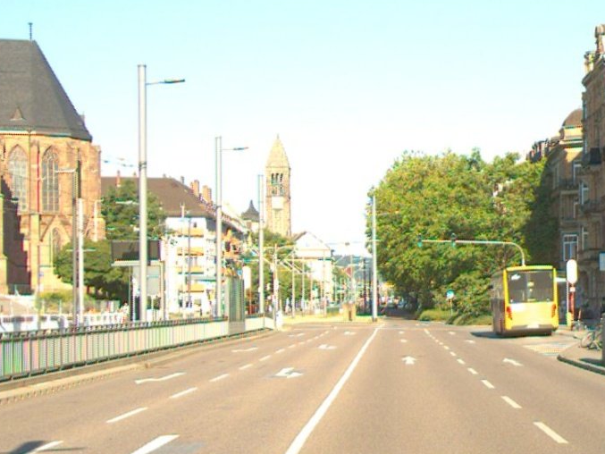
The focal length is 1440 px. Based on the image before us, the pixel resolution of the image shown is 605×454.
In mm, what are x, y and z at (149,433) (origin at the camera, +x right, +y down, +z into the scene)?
(-1915, 2510, 18769)

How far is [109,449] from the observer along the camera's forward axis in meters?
16.8

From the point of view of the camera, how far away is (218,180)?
67471 mm

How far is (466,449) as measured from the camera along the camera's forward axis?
1531 cm

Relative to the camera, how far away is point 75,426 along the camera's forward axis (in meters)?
21.0

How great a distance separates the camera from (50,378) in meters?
32.8

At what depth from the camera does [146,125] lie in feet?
156

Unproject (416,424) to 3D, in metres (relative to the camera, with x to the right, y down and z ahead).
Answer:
(1.47, 2.44, 18.68)

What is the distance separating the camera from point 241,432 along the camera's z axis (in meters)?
18.3

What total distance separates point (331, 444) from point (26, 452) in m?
3.59

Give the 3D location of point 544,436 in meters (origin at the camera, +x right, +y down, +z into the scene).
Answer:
(2.87, 2.39, 16.98)

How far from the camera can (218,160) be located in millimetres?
67518

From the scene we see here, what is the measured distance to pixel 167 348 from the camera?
5055 centimetres
